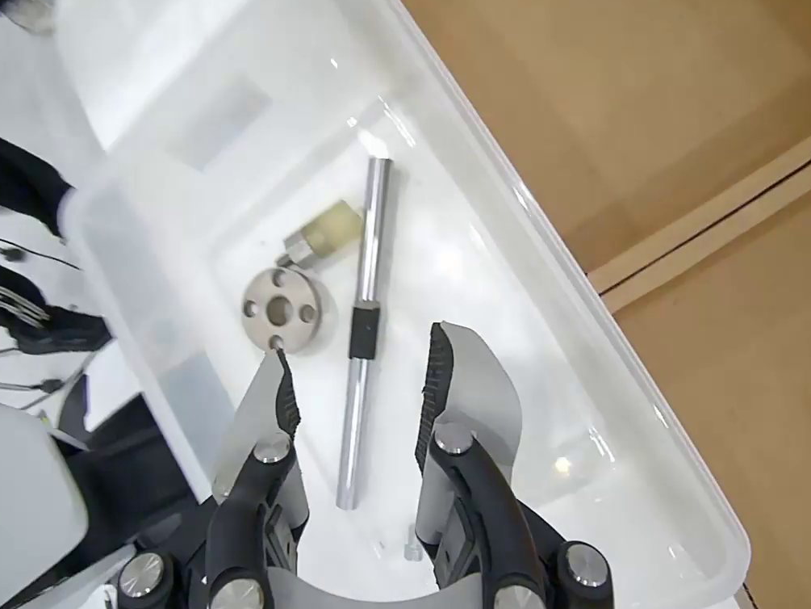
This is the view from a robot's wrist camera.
How far are the small brass fitting at x=323, y=226 and the long metal rod at x=361, y=312 from each other (mm)? No need to be exact. 58 mm.
Please work out how wide the small brass fitting is. Report lengths in mm. No need to be exact. 24 mm.
What's the span of the small brass fitting along its longest direction (mm)? No need to be exact. 63 mm.
I want to know how far the round steel flange is from the camera. Report lengths in mm. No need to be exact. 254 mm.
